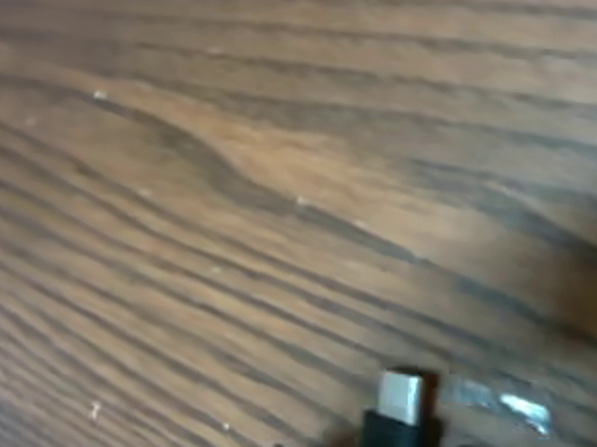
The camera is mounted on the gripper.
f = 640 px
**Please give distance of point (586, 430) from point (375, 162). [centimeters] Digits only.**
5.5

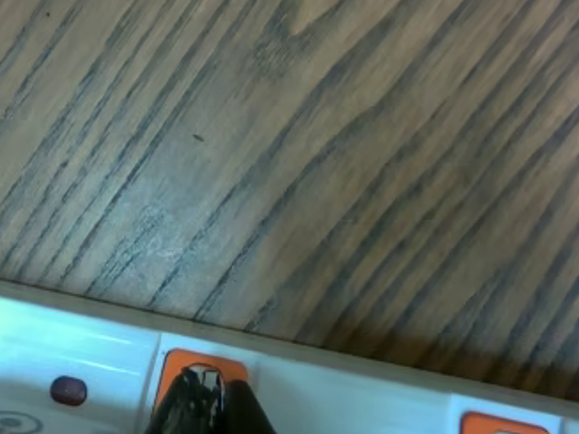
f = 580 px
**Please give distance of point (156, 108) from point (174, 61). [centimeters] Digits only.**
1.2

